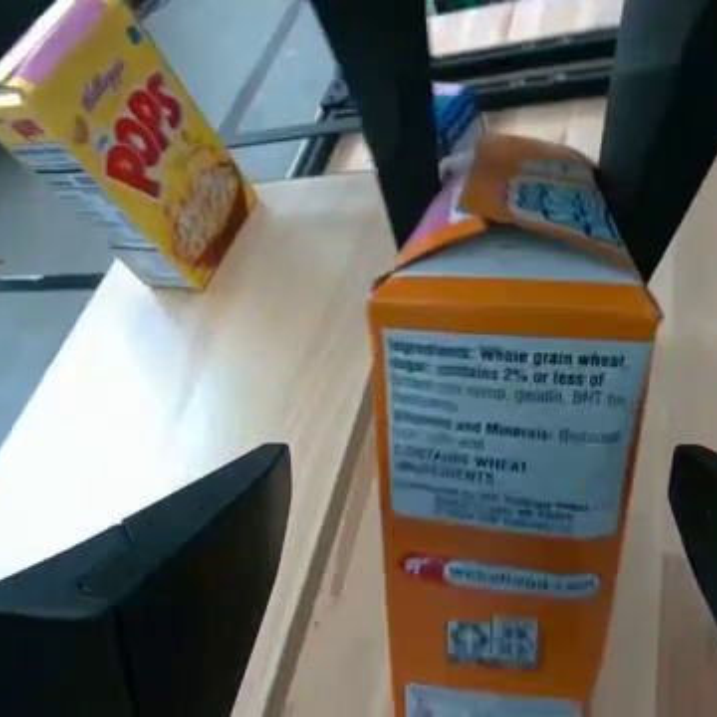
Find the gripper displacement, left-right and up-down in the camera view, that aligns it with the box @ (512, 307).
Right by 0.1cm, up by 3.3cm

